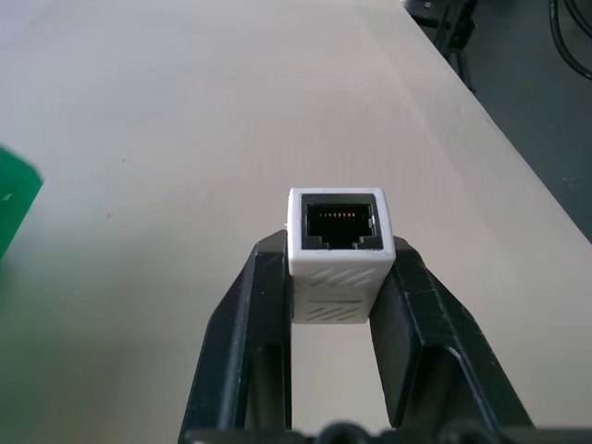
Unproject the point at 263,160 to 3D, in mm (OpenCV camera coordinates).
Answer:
(-18, -34, 197)

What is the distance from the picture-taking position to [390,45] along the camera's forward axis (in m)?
0.31

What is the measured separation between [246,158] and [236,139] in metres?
0.02

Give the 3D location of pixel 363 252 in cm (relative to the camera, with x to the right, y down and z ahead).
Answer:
(1.3, 0.6, 7.1)

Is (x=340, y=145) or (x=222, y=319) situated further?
(x=340, y=145)

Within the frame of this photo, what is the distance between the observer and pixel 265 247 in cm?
8.0

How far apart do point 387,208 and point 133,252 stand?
113 millimetres

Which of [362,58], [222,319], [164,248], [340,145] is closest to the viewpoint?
[222,319]

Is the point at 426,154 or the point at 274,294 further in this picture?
the point at 426,154

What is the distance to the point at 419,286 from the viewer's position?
0.07 m

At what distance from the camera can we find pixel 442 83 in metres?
0.28

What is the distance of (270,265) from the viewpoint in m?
0.07

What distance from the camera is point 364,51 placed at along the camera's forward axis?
0.30 m

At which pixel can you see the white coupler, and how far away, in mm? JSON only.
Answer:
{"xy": [335, 251], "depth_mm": 72}

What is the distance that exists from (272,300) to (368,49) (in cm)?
29.3

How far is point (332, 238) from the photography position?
3.17 inches

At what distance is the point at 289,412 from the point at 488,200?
0.18 meters

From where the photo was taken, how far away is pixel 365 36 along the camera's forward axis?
0.32 meters
